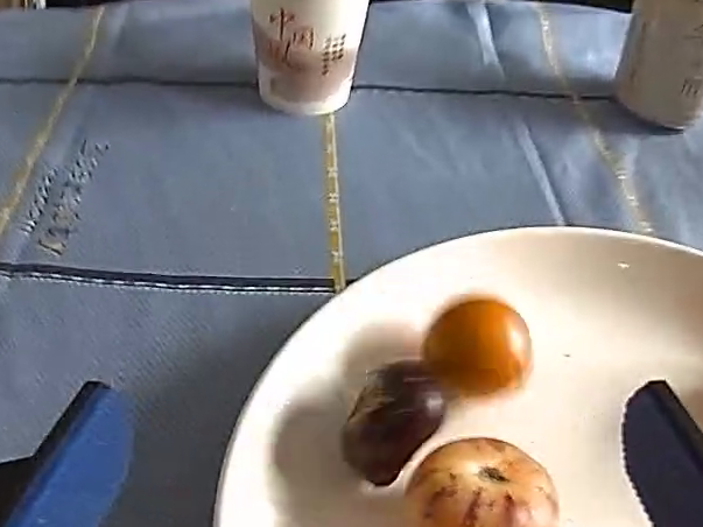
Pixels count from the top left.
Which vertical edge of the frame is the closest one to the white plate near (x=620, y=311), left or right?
right
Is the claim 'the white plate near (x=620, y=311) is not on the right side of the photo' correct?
no
